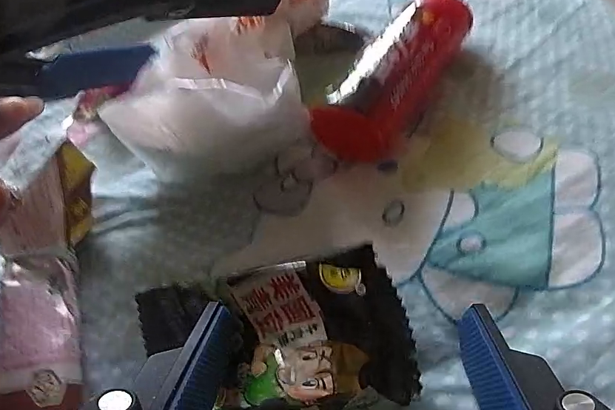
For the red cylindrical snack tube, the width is 34 mm.
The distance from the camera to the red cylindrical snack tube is 163 mm.
